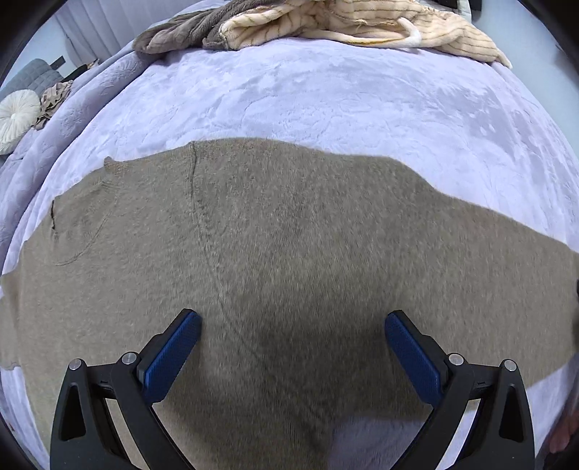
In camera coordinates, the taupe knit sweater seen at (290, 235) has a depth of 12.1 centimetres.
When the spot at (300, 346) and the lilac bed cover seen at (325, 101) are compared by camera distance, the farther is the lilac bed cover seen at (325, 101).
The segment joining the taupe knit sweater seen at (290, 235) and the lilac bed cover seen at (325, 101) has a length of 11.3 centimetres.
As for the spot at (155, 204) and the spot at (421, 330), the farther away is the spot at (155, 204).
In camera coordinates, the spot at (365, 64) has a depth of 15.6 centimetres.
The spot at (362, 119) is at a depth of 13.9 centimetres.
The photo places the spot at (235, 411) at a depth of 9.2 centimetres.
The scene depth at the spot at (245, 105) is 15.5 centimetres.
